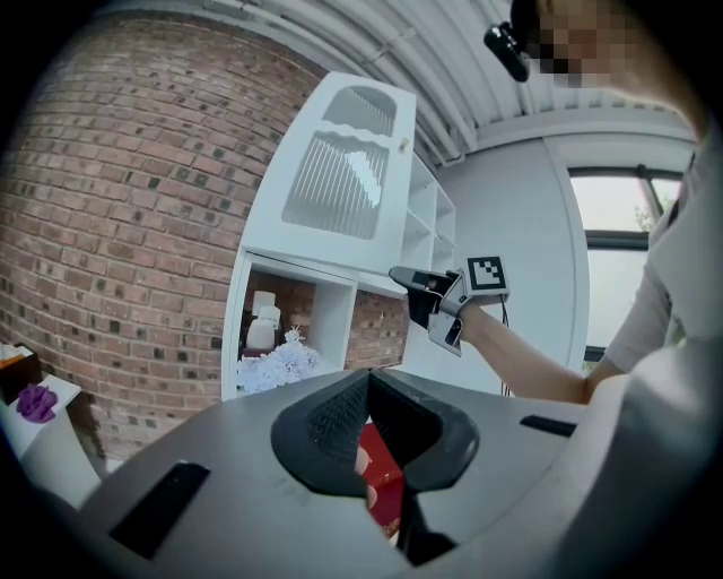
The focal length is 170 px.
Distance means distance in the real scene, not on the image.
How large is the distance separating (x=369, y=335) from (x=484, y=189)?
4.715ft

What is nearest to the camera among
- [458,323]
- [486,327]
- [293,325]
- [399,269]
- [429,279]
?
[486,327]

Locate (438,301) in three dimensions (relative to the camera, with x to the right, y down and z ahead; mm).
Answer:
(131, 26, 285)

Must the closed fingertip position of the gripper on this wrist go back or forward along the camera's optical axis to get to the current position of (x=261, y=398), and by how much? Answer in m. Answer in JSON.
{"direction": "back", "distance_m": 0.046}

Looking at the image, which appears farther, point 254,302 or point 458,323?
point 254,302

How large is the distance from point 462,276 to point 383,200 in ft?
0.674

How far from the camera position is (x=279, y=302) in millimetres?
606

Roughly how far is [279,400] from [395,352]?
1.125 m

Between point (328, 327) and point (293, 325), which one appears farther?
point (293, 325)

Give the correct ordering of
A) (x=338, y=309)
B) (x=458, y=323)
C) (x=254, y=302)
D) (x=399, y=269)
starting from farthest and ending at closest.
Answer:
(x=338, y=309) > (x=254, y=302) > (x=399, y=269) > (x=458, y=323)

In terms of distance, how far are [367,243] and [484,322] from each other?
0.230 metres

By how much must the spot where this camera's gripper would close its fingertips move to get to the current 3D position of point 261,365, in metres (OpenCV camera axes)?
(-0.145, 0.052, 0.087)

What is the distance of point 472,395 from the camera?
0.066 m

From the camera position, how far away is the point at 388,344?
1.032m

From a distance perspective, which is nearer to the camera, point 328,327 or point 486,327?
point 486,327

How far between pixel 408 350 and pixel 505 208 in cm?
124.8

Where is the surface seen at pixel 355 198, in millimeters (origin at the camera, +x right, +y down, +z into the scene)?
(-17, -168, 304)

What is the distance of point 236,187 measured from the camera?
469mm

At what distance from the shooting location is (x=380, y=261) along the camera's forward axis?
0.308m

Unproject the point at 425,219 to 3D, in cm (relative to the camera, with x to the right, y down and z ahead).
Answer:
(30.3, -33.2, 78.9)

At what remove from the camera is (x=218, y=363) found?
0.455 m

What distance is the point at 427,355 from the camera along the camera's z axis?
0.986m

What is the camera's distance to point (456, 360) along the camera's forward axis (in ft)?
3.152

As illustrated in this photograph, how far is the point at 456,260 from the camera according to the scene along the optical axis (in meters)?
1.181

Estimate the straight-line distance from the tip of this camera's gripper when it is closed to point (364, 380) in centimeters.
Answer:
1.6

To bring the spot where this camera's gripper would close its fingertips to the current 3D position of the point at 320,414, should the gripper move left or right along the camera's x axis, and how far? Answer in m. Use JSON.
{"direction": "left", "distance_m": 0.026}

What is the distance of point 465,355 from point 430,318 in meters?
0.935
